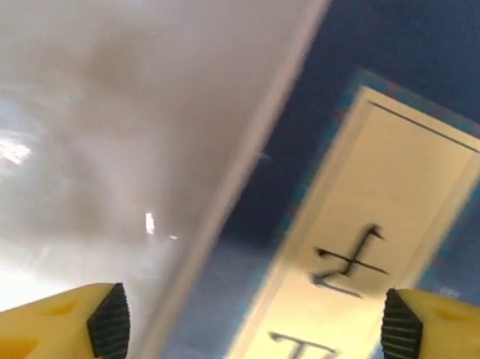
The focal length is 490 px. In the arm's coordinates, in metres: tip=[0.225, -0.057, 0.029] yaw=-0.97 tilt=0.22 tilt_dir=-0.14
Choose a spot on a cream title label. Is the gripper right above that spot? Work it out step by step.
Cream title label: at (360, 254)
Where the gripper would land: (243, 255)
Offset right in the picture ≈ 0.028 m
Offset up in the picture ≈ -0.002 m
Picture right, in the arm's axes = (cos(yaw), sin(yaw)) = (cos(-0.97), sin(-0.97)) = (0.565, -0.825)
Picture up, in the arm's axes = (-sin(yaw), cos(yaw)) = (0.825, 0.565)
Move = offset right * picture right + offset up * picture up = 0.028 * (0.565, -0.825) + (-0.002) * (0.825, 0.565) = (0.014, -0.024) m
Target = tip + move = (0.225, -0.057) + (0.014, -0.024) = (0.239, -0.081) m
Distance to move = sqrt(0.014^2 + (-0.024)^2) = 0.028 m
Lined up (within 0.02 m)? 0.028 >= 0.02, so no
